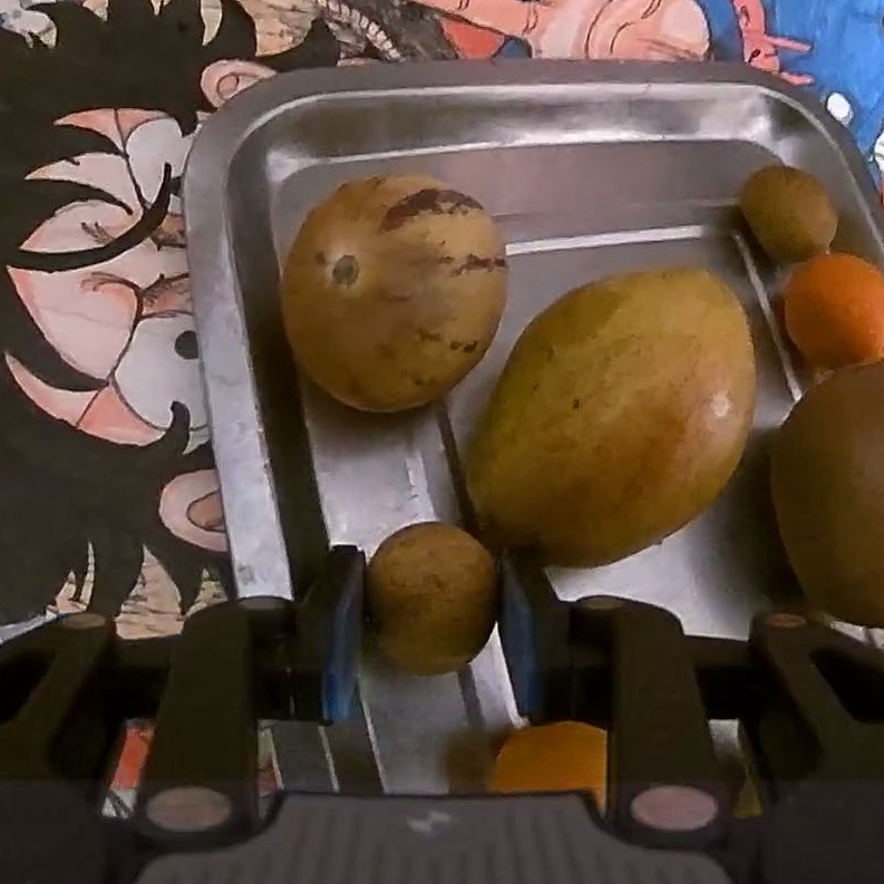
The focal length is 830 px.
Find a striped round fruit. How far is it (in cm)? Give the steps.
Location: (392, 292)
Opposite edges: (394, 175), (394, 413)
Apparent span = 413 − 175 = 238 px
Real span ≈ 4.7 cm
Depth = focal length × real span ÷ apparent span = 830 × 4.7 ÷ 238 = 16.4 cm
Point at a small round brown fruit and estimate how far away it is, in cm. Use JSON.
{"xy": [431, 588], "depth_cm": 13.5}
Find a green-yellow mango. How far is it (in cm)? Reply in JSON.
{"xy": [612, 417], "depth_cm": 14.8}
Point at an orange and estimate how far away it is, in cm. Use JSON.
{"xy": [841, 309], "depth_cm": 19.4}
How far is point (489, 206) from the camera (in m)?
0.21
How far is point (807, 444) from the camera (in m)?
0.17
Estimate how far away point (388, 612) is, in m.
0.14
